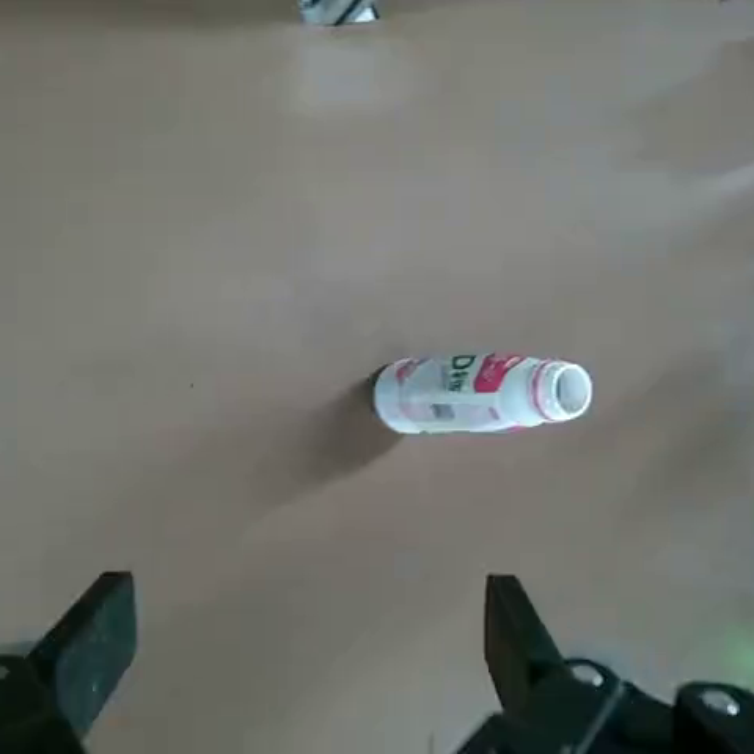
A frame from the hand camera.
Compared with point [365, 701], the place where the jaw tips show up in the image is higher.
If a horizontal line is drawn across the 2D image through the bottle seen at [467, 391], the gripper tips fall below it.
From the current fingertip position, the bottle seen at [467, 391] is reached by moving 3.5 inches right, 0.4 inches up and 11.2 inches forward.
